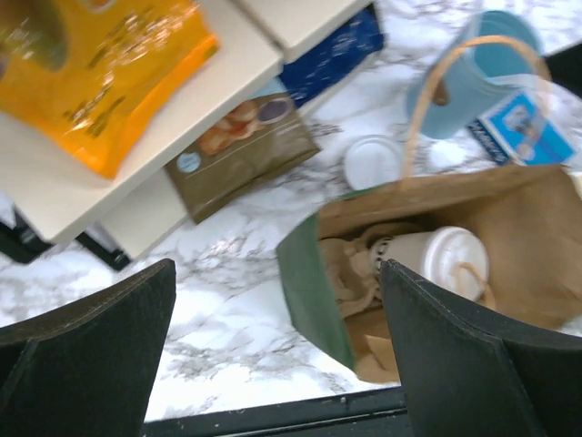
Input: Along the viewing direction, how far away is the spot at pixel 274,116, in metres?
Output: 0.461 metres
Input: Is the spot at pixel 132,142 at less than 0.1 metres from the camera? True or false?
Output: false
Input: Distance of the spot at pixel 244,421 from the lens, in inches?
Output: 18.2 inches
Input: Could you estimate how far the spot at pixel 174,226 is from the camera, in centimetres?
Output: 46.4 centimetres
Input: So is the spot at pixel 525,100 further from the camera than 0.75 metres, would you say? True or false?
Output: false
